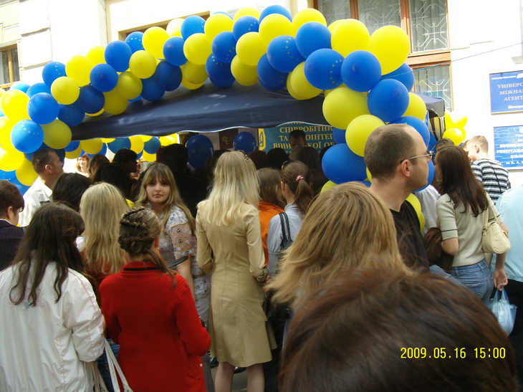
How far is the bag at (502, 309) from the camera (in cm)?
325.0
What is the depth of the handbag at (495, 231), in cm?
310.0
